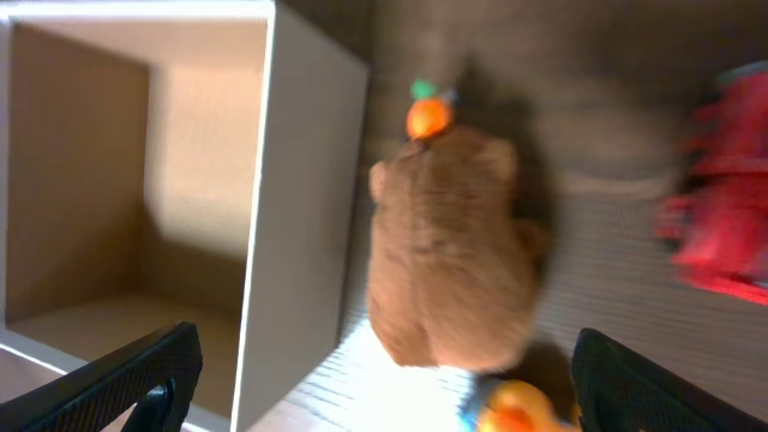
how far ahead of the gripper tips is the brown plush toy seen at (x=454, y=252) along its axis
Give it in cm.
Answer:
6.2 cm
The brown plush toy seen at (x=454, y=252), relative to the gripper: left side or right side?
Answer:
right
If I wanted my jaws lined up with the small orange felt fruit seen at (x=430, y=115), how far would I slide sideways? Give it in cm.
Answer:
right: 2.2 cm
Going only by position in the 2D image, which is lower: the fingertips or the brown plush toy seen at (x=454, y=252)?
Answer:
the fingertips
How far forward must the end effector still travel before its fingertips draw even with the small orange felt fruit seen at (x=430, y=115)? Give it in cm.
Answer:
11.0 cm
